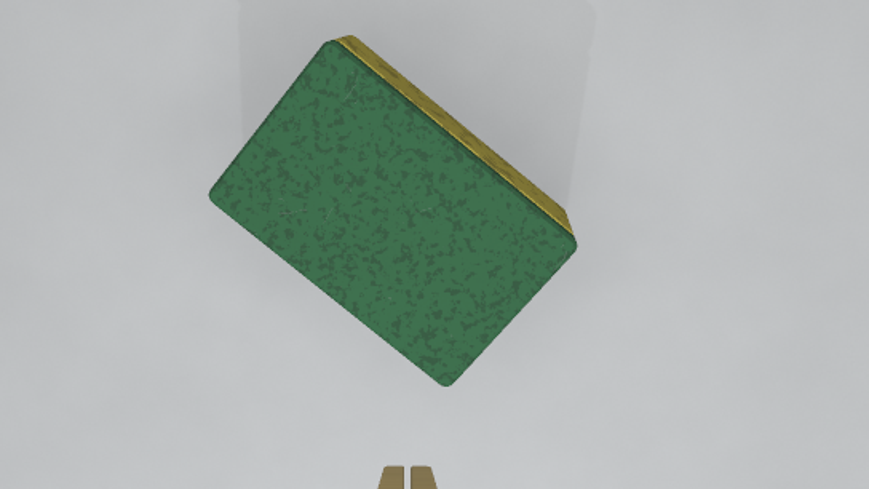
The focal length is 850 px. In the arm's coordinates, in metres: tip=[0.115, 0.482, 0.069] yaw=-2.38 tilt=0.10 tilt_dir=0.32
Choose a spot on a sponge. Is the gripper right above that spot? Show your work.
Sponge: at (395, 210)
Going straight down, the gripper lands at: (446, 242)
Gap right in the image ≈ -0.014 m
Gap up in the image ≈ 0.008 m
Image right, in the arm's axes = (cos(yaw), sin(yaw)) = (cos(-2.38), sin(-2.38)) = (-0.724, -0.690)
Image up, in the arm's axes = (-sin(yaw), cos(yaw)) = (0.690, -0.724)
Move = gap right × image right + gap up × image up = -0.014 × (-0.724, -0.690) + 0.008 × (0.690, -0.724) = (0.016, 0.004) m
New position = tip + move = (0.115, 0.482) + (0.016, 0.004) = (0.131, 0.486) m
Distance to move = √(0.016² + 0.004²) = 0.016 m
Lined up (within 0.02 m)? 0.016 < 0.02, so yes
